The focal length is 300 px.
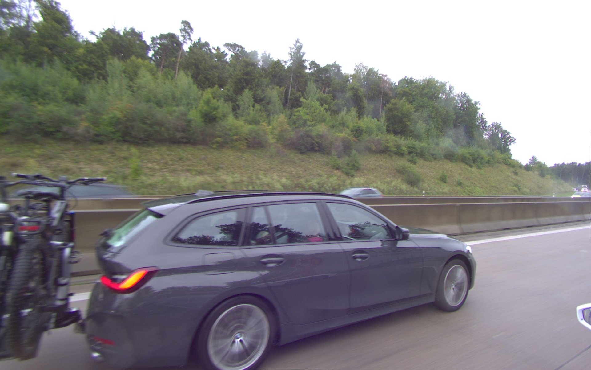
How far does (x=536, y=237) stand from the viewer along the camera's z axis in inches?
369

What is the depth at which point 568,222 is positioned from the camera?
45.7 feet

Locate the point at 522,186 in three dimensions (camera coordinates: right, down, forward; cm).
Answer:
(5202, -23, 7009)

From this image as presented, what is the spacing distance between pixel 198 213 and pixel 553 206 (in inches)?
728

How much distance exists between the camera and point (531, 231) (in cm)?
1083

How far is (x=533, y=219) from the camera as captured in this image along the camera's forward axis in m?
13.4

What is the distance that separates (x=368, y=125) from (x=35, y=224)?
70500 mm

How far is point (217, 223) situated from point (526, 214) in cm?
1514

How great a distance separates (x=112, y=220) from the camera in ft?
9.46

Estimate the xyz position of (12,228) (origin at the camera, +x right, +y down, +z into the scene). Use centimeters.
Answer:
(-222, 31, 236)

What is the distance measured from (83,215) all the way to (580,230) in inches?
599

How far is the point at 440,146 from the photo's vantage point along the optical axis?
220ft

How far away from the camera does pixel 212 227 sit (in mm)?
2474

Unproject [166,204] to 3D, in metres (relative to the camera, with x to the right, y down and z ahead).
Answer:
(-1.03, 0.13, 2.37)

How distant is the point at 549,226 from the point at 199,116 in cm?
3330

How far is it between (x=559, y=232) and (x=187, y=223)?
12726 mm

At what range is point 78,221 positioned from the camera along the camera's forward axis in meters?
2.01

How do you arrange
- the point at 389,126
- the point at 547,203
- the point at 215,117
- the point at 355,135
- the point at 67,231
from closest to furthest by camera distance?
the point at 67,231, the point at 547,203, the point at 215,117, the point at 355,135, the point at 389,126

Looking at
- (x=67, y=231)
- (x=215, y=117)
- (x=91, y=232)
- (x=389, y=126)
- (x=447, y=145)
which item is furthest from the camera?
(x=389, y=126)

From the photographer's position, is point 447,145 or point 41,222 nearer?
point 41,222

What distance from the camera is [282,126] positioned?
41274mm

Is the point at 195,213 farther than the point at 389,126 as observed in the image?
No

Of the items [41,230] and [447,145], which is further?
[447,145]
